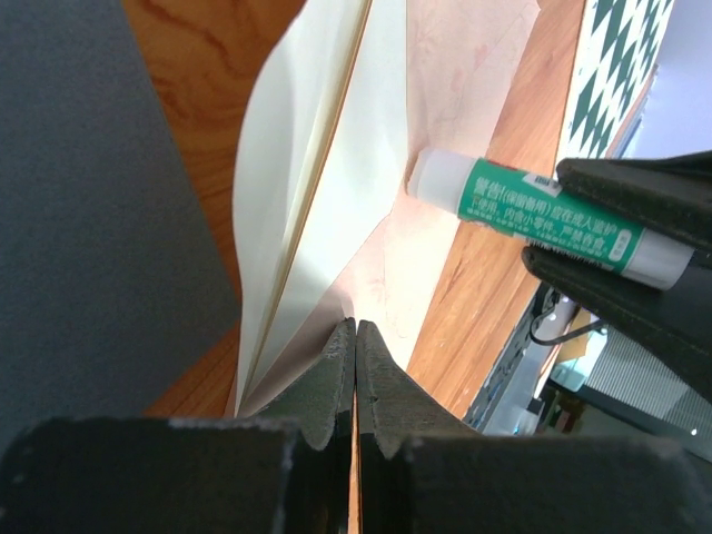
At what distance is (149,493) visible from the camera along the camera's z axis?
0.101ft

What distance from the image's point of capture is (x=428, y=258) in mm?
190

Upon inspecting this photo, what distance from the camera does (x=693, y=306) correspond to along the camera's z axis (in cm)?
12.7

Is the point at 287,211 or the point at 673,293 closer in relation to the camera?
the point at 287,211

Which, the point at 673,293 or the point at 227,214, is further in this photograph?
the point at 673,293

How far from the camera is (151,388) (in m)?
0.092

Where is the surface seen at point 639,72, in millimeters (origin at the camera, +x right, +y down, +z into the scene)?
(288, -198, 485)

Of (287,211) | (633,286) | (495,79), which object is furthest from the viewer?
(495,79)

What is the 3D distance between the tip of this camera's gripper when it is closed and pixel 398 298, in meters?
0.034

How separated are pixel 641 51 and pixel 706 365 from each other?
1.428 ft

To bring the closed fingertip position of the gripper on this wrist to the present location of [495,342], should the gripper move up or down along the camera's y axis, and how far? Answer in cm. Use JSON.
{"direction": "down", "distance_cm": 4.1}

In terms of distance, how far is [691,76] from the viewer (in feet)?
2.062

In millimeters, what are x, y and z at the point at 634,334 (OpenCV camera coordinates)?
(73, 18, 125)

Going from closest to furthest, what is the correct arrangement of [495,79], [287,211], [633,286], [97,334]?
[97,334] → [287,211] → [633,286] → [495,79]

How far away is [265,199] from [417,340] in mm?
136

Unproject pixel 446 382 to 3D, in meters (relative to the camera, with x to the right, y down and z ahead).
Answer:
(0.056, 0.071, 0.296)

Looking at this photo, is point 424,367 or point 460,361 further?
point 460,361

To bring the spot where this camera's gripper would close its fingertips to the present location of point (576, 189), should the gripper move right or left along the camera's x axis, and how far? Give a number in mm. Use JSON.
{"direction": "right", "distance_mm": 59}

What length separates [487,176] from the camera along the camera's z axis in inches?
5.26

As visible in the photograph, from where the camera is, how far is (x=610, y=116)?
428 mm

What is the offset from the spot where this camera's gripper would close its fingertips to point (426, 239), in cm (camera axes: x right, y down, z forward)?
(2.7, -2.9, 3.0)

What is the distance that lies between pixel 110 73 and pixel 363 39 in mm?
59

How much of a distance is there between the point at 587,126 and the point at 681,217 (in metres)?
0.283

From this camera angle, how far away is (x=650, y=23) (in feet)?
1.390

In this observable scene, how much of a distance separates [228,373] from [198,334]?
0.017 meters

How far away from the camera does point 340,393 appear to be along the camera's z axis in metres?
0.090
